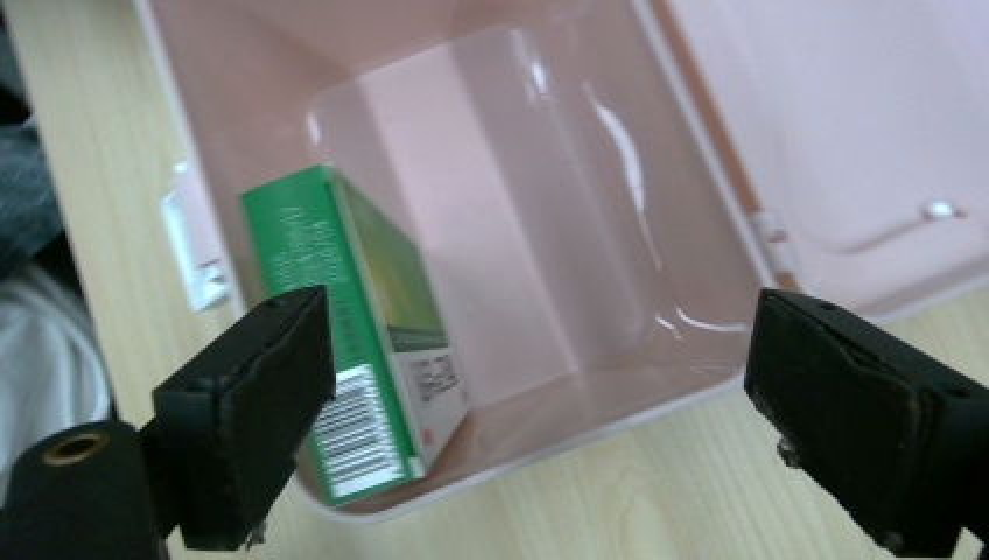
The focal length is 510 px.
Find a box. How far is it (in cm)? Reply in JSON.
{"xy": [332, 243], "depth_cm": 14.1}
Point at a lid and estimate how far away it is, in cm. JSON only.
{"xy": [843, 94], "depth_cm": 19.3}
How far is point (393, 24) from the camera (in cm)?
26.5
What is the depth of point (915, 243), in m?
0.18
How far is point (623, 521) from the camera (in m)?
0.27
